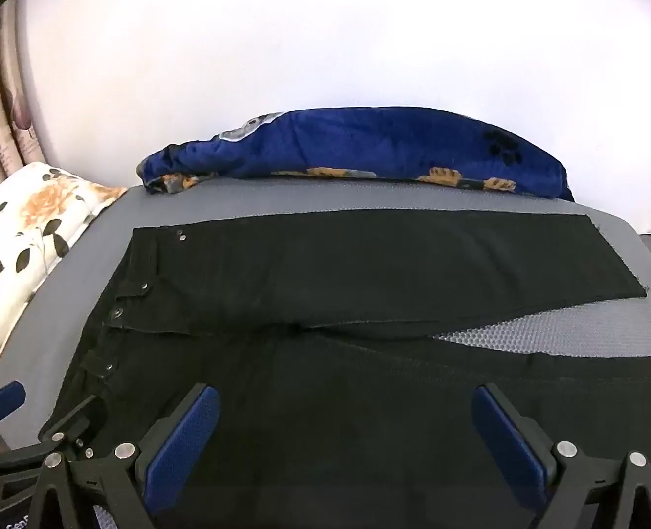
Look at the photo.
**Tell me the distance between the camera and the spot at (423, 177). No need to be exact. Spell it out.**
Forty-four centimetres

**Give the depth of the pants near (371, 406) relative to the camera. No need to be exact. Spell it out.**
Twenty-one centimetres

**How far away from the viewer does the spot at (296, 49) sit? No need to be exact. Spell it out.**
Forty-four centimetres

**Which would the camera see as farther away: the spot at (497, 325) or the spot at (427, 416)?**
The spot at (497, 325)

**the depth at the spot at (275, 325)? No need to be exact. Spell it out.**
Twenty-seven centimetres

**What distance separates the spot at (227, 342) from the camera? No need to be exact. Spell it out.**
Twenty-six centimetres

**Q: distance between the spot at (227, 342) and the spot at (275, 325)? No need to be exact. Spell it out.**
Five centimetres

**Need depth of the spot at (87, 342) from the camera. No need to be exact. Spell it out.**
Twenty-seven centimetres

